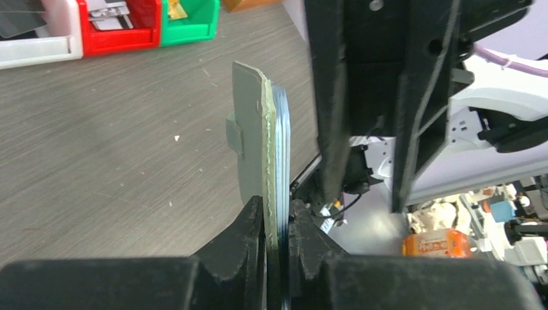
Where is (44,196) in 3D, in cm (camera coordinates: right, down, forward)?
(-26.0, 4.7, 37.6)

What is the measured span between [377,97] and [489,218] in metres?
1.538

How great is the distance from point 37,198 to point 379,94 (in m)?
0.380

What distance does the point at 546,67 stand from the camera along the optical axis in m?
0.374

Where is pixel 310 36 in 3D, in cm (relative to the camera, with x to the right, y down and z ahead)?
(2.0, -6.5, 18.3)

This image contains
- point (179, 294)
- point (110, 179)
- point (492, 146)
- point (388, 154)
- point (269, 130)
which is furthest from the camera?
point (388, 154)

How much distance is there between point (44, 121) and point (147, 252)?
0.204 m

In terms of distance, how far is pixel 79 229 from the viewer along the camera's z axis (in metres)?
0.389

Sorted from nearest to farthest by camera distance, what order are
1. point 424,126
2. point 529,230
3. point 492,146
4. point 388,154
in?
point 424,126
point 492,146
point 388,154
point 529,230

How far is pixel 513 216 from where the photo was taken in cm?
135.6

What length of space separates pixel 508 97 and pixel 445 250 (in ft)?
1.828

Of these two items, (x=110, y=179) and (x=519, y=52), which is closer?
(x=110, y=179)

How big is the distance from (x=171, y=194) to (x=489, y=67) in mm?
426

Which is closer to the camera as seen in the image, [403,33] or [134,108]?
[403,33]

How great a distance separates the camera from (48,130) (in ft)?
1.316

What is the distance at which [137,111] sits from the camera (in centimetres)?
48.9

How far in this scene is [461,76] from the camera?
0.304 metres

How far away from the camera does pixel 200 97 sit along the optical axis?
0.581 m

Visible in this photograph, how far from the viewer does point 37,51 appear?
38.5 cm

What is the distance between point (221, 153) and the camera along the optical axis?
57.4cm

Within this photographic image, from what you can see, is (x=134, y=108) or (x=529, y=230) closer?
(x=134, y=108)

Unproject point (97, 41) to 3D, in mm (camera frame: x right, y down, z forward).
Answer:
(-229, -147, 434)

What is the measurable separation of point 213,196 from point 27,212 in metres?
0.244
